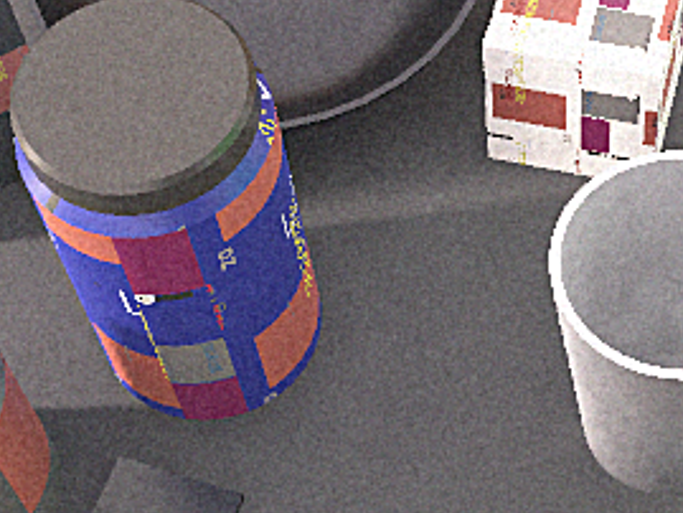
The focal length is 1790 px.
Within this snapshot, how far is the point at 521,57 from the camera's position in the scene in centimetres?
62.4

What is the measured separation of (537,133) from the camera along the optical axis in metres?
0.66

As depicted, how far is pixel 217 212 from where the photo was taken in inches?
20.88

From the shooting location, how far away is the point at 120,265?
0.54m

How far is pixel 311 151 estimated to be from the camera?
694mm

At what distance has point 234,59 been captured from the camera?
534mm

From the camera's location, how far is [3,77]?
2.143 ft

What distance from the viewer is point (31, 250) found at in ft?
2.24
